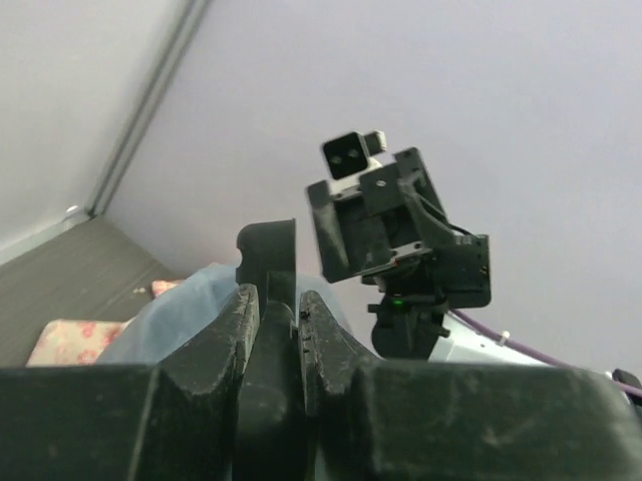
Which has more distance from the camera: the spot at pixel <474, 58> or the spot at pixel <535, 262>? Reply in plain English.
The spot at pixel <535, 262> is the farther one.

Can you tell me whether the spot at pixel <250, 309> or the spot at pixel <234, 359> is closer to the camera? Reply in plain English.
The spot at pixel <234, 359> is nearer the lens.

Please report how much more distance separates the camera from the spot at pixel <167, 63> than from the spot at pixel <386, 230>. Report lengths in inches. Reply in plain English.
11.3 inches behind.

What's the spatial distance between the spot at pixel <535, 262> and the spot at pixel <385, 21>? Report lengths in inches. Reply in plain English.
About 17.0 inches.

Work out how far the spot at pixel <385, 21> is from the camera's viewpoint. Report lengths in inches. Reply in plain English.
It's roughly 24.3 inches from the lens.

What distance separates the spot at pixel <474, 58> from the spot at pixel <386, 230>? Report lengths in inches. Reply in plain English.
Around 14.6 inches, point to point.

The spot at pixel <167, 63> from the spot at pixel <250, 309>, distance? Report lengths in inches. Reply in plain English.
About 26.4 inches apart.

